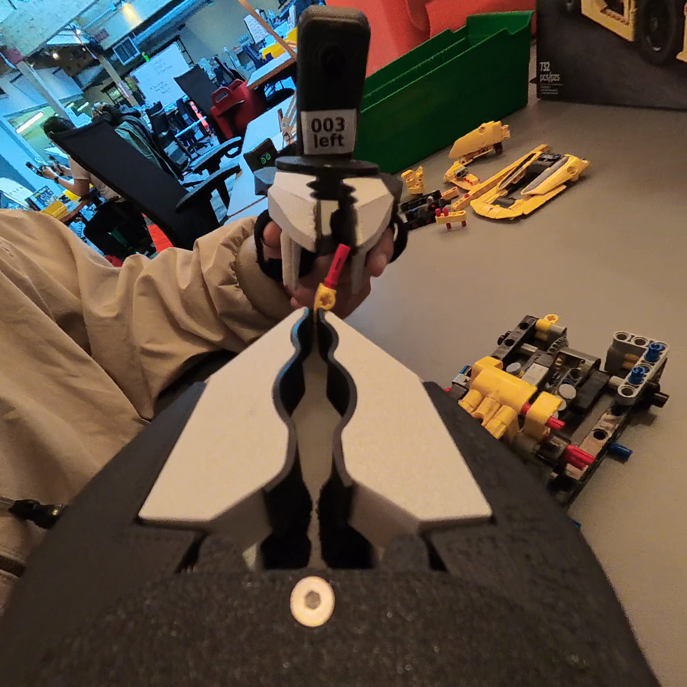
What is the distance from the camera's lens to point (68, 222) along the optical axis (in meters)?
2.858

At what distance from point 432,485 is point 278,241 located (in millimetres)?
191

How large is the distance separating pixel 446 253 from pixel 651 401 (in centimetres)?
22.5

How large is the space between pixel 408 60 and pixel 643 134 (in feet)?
1.358

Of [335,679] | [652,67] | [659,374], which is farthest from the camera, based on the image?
[652,67]

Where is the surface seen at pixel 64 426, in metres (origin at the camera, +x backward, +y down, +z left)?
(-0.304, 0.074, 0.249)

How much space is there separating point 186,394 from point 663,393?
0.754 feet

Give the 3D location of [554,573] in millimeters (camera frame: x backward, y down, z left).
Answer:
(-58, 36, -32)

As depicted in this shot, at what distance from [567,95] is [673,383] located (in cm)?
44.2

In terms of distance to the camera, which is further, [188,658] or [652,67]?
[652,67]

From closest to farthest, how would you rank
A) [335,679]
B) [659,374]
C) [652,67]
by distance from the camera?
1. [335,679]
2. [659,374]
3. [652,67]

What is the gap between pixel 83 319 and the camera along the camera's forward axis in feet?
1.225

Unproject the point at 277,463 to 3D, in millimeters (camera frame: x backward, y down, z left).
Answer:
(-73, 24, 14)

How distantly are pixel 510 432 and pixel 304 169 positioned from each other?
0.640 feet

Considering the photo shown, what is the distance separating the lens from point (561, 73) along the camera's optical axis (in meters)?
0.476

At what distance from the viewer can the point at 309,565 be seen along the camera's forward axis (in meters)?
0.218

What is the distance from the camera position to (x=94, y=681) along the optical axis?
0.131 feet

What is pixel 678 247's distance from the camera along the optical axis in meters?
0.274

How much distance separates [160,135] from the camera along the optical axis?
3.600 metres

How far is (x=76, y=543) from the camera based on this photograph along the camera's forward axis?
0.056 metres

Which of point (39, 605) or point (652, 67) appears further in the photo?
point (652, 67)

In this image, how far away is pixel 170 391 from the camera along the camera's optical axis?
1.229 feet

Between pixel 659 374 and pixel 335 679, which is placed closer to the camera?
pixel 335 679
